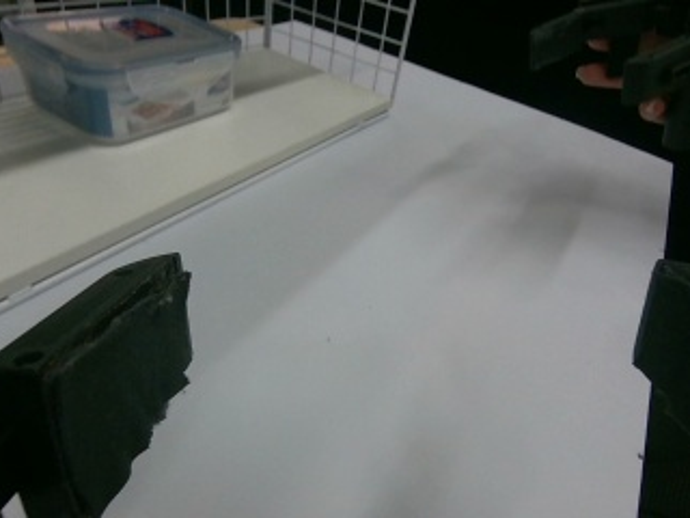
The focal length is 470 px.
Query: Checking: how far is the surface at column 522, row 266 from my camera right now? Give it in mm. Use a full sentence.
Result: Along the camera's viewing axis, the surface at column 522, row 266 is 289mm out.
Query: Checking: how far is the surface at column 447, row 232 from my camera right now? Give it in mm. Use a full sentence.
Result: Along the camera's viewing axis, the surface at column 447, row 232 is 306mm out.
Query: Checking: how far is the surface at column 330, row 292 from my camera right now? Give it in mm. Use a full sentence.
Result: Along the camera's viewing axis, the surface at column 330, row 292 is 246mm out.
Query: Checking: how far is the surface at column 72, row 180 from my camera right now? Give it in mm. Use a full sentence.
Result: Along the camera's viewing axis, the surface at column 72, row 180 is 260mm out.
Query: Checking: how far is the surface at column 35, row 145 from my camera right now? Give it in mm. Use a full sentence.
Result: Along the camera's viewing axis, the surface at column 35, row 145 is 279mm out.
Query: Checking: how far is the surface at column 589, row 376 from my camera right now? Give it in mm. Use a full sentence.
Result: Along the camera's viewing axis, the surface at column 589, row 376 is 226mm out.
